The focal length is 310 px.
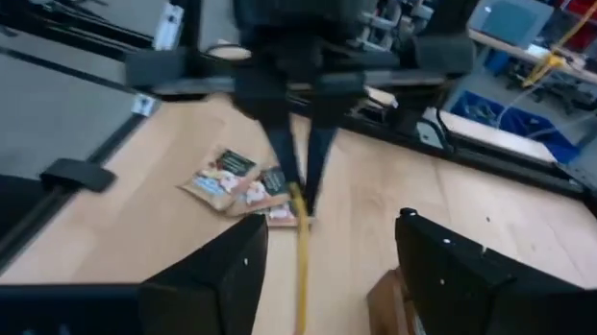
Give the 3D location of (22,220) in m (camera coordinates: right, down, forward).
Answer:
(-0.236, 0.045, 0.266)

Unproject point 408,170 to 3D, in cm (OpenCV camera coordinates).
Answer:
(16.7, 0.4, 47.2)

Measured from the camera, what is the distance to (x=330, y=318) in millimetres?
277

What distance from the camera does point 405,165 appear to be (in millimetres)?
478

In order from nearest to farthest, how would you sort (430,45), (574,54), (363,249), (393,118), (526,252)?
(430,45) → (363,249) → (526,252) → (393,118) → (574,54)

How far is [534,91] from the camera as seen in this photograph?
3490 millimetres

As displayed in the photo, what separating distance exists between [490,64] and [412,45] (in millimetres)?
4273

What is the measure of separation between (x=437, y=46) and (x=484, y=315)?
136 mm

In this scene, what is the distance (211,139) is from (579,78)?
239.1 cm

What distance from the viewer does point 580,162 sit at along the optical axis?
7.998 ft

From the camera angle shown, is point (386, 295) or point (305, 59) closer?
point (305, 59)

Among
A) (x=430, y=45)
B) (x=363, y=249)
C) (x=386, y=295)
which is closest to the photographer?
(x=430, y=45)

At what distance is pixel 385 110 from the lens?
1.744 ft

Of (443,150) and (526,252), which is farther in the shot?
(443,150)

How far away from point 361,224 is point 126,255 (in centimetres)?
24.4

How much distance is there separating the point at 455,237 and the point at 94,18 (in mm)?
606

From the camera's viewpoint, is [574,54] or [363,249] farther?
[574,54]

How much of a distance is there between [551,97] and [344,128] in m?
4.16

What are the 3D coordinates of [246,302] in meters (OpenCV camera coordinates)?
(-0.013, 0.034, 0.079)

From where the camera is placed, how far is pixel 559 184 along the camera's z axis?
1.763ft

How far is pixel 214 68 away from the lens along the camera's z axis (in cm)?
17.8

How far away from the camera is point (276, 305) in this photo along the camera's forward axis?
0.890 feet

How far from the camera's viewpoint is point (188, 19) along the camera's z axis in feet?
1.39
